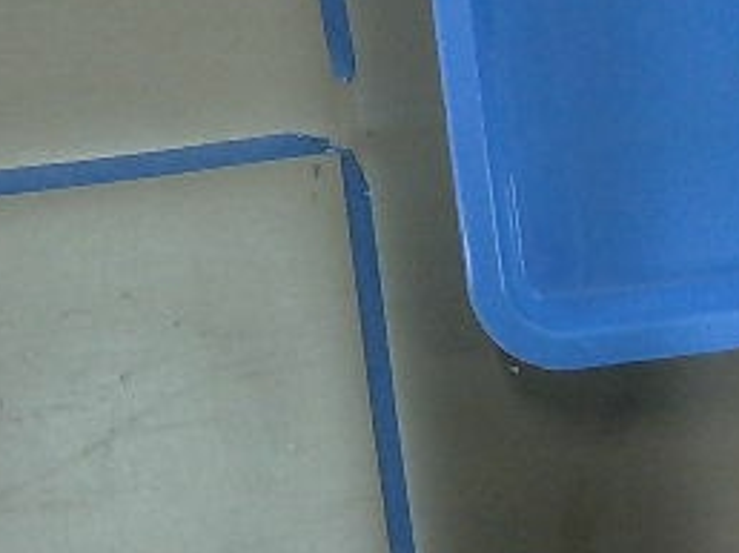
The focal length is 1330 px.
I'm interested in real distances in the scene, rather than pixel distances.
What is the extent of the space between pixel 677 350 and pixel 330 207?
0.480 ft

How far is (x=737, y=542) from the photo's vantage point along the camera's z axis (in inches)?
21.56

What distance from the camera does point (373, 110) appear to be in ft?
1.737

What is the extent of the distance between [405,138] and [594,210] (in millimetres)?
81

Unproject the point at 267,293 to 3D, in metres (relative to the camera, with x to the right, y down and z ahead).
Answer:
(-0.041, 0.007, 0.537)

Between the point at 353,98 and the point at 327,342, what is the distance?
0.323 feet

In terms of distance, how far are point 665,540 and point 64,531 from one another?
242mm

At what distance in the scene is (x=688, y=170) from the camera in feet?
1.741

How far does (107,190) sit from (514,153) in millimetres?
163

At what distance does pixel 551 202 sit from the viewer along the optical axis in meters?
0.532

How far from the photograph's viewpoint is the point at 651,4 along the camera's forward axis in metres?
0.524

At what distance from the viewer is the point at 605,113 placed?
528mm

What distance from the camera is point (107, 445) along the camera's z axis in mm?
543

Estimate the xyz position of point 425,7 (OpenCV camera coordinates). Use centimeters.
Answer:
(2.2, -10.8, 52.5)

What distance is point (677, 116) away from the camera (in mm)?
528

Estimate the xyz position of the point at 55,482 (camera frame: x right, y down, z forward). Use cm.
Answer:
(-12.5, 8.1, 54.4)

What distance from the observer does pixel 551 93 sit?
0.527 meters

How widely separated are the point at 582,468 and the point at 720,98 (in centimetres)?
16.0
